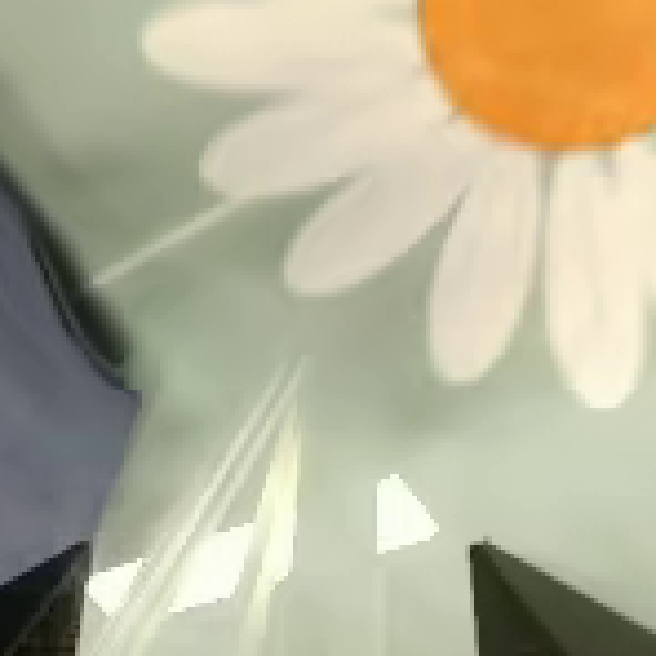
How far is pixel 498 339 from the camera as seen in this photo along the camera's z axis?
18.4 centimetres

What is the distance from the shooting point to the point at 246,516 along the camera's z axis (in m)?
0.23

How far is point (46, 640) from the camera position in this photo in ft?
0.53

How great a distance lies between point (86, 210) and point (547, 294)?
0.09 metres

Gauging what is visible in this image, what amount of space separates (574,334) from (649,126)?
0.04 meters

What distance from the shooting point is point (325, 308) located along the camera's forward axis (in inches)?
7.53

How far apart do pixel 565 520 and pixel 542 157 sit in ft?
0.25

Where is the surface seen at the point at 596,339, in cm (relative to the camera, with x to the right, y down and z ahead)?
(4.6, 0.2, 17.9)

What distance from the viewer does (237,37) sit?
0.554ft

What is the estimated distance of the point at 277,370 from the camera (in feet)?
0.66

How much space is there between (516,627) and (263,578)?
0.263 ft

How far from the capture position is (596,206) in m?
0.17

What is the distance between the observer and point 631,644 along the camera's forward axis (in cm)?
14.7

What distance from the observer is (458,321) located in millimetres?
184

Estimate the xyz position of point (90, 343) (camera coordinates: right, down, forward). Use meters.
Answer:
(-0.050, 0.003, 0.211)

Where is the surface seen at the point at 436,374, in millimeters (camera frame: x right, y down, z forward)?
(20, 9, 192)

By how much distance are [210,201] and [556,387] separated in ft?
0.23

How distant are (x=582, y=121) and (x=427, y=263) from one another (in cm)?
3.6
